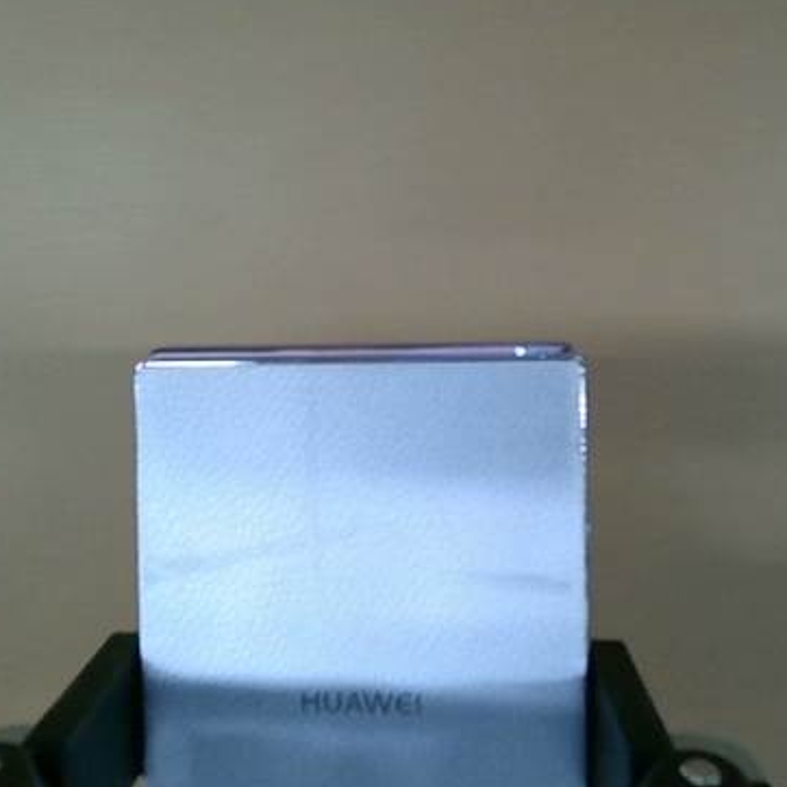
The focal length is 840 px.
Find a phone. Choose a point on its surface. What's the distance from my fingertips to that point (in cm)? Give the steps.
Where the fingertips would meet: at (376, 668), depth ≈ 16.4 cm
Phone: at (366, 614), depth ≈ 13.4 cm
Ahead = object depth − fingertip depth = 13.4 − 16.4 = -3.0 cm
Right of the fingertips ≈ 0.0 cm
Down from the fingertips ≈ -2.0 cm
Total distance = √(ahead² + right² + down²) = √((-3.0)² + 0.0² + (-2.0)²) = 3.6 cm
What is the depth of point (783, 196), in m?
0.22
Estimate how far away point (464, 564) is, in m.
0.13
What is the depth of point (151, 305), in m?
0.22
